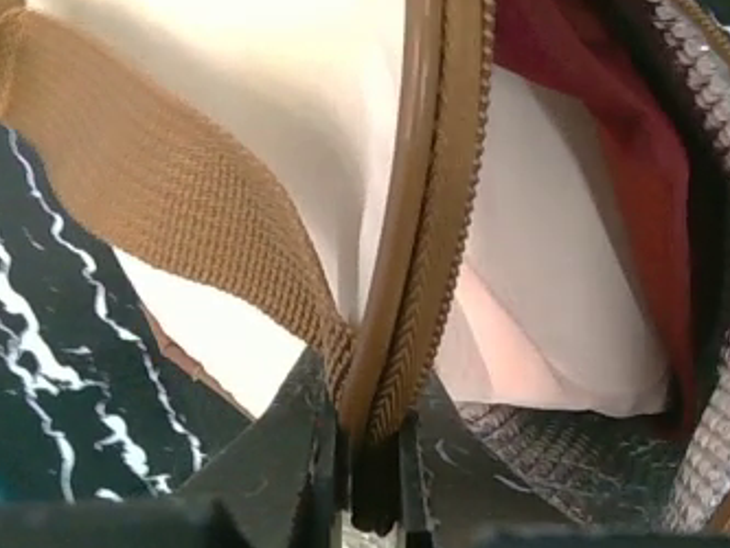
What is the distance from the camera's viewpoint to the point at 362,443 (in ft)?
0.35

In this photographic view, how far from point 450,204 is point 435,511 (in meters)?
0.03

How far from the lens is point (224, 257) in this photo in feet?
0.41

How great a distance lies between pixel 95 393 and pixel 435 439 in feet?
0.96

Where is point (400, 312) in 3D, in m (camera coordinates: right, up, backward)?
(0.004, -0.004, -0.096)

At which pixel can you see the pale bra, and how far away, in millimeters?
(562, 297), 219 millimeters

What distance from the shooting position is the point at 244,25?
12.1 cm

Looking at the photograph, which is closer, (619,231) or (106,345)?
(619,231)

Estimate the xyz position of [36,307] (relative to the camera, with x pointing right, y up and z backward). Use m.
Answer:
(-0.142, -0.015, -0.373)

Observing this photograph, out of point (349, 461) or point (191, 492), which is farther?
point (349, 461)

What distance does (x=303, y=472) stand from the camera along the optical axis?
0.300ft

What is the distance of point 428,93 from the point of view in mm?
82

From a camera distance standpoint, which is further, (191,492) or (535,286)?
(535,286)

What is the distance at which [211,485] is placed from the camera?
0.289 feet

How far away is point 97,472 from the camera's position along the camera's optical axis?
0.36 meters

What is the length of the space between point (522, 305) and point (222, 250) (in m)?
0.11

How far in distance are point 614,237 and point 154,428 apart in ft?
0.72

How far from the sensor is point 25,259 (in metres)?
0.38
